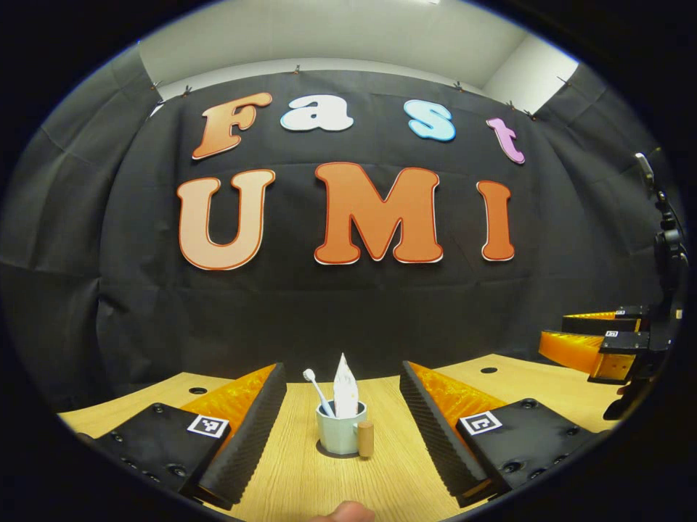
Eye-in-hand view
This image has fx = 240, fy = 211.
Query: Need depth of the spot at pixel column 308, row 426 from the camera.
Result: 38.4cm
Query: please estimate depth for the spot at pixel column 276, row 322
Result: 56.7cm
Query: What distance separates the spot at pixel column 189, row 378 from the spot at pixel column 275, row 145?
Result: 86.1cm
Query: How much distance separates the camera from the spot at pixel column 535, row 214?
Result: 75.2cm
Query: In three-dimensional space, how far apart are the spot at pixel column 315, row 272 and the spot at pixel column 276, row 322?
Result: 18.2cm
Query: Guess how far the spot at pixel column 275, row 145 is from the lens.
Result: 59.8cm
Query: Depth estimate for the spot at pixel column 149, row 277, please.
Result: 49.9cm
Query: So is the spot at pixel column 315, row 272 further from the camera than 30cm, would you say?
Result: yes
